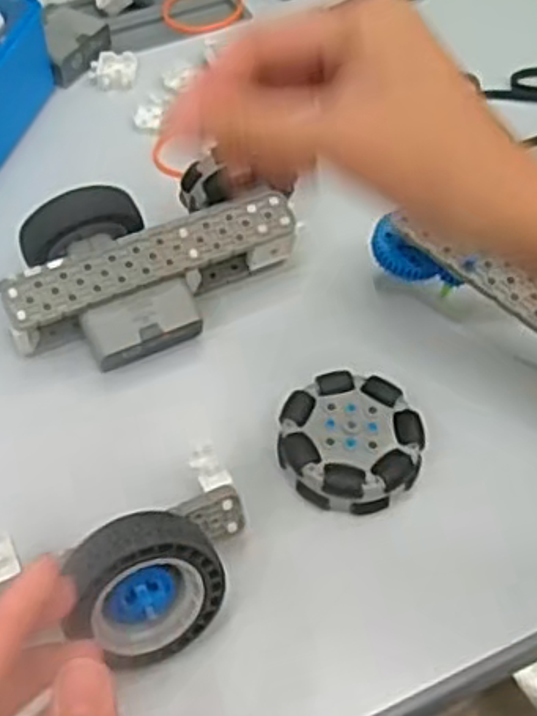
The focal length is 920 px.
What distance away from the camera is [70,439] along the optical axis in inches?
17.19

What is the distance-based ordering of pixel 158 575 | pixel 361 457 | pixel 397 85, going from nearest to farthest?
pixel 397 85 < pixel 158 575 < pixel 361 457

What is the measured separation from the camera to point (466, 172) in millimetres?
297

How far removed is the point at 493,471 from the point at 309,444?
94 mm

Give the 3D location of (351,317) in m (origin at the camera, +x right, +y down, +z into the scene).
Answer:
(0.043, -0.022, 0.476)

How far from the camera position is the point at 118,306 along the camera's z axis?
440 millimetres

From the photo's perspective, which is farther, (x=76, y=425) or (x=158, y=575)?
(x=76, y=425)

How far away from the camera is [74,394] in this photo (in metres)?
0.451

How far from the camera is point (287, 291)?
479 mm

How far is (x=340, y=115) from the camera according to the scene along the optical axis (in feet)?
0.971

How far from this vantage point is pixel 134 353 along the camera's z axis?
443 mm

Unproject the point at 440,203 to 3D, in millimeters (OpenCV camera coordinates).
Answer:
(56, -51, 302)

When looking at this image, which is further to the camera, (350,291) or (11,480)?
(350,291)

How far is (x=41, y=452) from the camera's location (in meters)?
0.432

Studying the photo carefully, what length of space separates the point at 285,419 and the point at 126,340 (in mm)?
86

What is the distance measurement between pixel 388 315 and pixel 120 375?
0.141 metres

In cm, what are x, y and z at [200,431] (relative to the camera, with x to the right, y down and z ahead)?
(-3.2, 3.5, 43.9)

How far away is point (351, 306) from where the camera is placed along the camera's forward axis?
0.479 metres

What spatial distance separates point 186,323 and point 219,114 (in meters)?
0.162

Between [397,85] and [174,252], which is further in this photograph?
[174,252]

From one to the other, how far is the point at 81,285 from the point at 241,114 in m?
0.167

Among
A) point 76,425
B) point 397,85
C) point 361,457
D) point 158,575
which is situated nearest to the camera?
point 397,85

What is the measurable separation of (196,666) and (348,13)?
0.821ft
